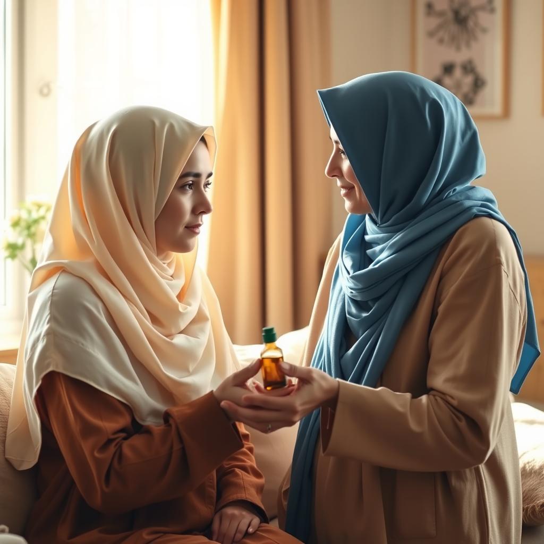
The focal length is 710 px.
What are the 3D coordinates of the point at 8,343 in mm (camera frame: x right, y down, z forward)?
(-1000, 271, 2711)

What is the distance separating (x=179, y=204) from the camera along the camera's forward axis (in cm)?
167

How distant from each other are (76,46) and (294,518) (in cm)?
213

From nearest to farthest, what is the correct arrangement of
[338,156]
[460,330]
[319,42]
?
[460,330], [338,156], [319,42]

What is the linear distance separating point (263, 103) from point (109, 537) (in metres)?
2.37

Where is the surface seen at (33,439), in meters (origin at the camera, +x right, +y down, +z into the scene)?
(-0.50, 0.35, 1.49)

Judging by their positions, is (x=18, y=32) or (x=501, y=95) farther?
(x=501, y=95)

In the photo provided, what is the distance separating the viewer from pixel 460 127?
156 cm

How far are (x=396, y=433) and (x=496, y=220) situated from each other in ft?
1.58

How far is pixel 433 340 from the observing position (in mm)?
1447

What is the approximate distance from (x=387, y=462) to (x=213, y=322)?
681 mm

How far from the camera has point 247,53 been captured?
322 centimetres

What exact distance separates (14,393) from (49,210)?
135cm

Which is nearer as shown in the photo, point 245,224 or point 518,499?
point 518,499

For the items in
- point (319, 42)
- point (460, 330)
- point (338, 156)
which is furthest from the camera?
point (319, 42)

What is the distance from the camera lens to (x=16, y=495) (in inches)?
61.1

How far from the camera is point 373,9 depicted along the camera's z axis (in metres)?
3.93

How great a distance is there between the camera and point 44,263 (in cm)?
158

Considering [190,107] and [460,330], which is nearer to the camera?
[460,330]

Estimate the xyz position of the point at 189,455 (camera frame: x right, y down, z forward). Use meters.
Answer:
(-0.17, 0.37, 1.45)

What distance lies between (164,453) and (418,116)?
0.88 m

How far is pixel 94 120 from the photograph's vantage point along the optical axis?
9.66ft

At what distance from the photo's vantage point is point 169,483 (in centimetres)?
144
